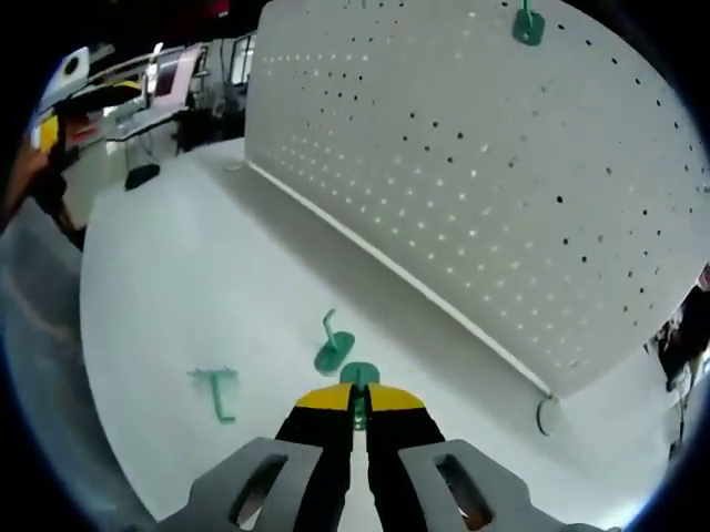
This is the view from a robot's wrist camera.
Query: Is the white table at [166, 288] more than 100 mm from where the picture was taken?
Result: yes
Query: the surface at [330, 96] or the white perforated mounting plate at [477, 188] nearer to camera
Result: the white perforated mounting plate at [477, 188]
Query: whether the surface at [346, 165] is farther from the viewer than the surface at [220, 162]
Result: no
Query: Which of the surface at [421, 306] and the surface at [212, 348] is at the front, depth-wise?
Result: the surface at [212, 348]
